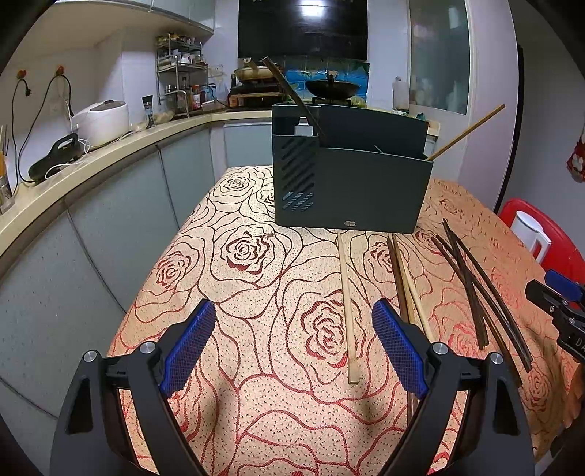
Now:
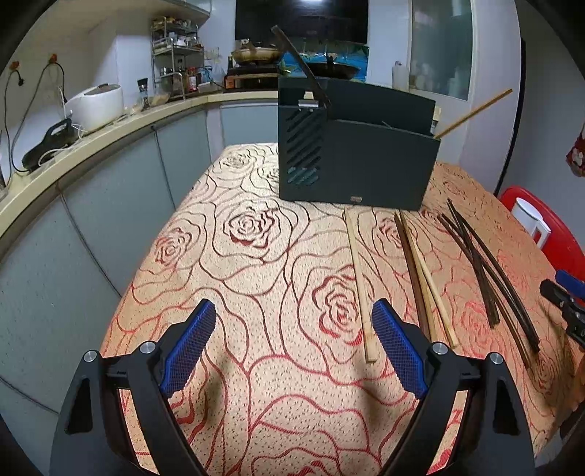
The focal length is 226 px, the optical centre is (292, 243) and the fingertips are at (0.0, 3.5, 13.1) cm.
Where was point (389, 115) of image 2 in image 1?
[382, 139]
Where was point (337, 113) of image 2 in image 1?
[329, 140]
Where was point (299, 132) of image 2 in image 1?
[294, 160]
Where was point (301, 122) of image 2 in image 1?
[295, 150]
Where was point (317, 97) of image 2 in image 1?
[311, 124]
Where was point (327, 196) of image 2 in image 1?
[321, 221]
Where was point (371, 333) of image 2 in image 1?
[355, 356]
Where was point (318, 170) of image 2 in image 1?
[312, 195]
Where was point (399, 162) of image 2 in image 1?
[391, 187]
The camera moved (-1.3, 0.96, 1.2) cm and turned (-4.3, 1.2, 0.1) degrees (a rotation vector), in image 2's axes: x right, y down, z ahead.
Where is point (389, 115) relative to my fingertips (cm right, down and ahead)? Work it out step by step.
Same point in image 1: (382, 139)
Lens distortion: too large to triangulate
Depth by eye ≈ 24.5 cm
Right of the camera ≈ 12.9 cm
Down from the camera ≈ -16.9 cm
From the fingertips = (right, down, depth) - fingertips = (12.9, -16.9, 24.5) - (0.0, 3.5, 13.1) = (12.9, -20.4, 11.4) cm
If I closed now, would that point be between the fingertips? no
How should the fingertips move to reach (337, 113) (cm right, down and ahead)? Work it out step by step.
Same point in image 1: (329, 140)
Lens distortion: too large to triangulate
Depth by eye ≈ 25.1 cm
Right of the camera ≈ 5.8 cm
Down from the camera ≈ -16.5 cm
From the fingertips = (right, down, depth) - fingertips = (5.8, -16.5, 25.1) - (0.0, 3.5, 13.1) = (5.8, -20.0, 12.0) cm
If I closed now, would that point be between the fingertips? no
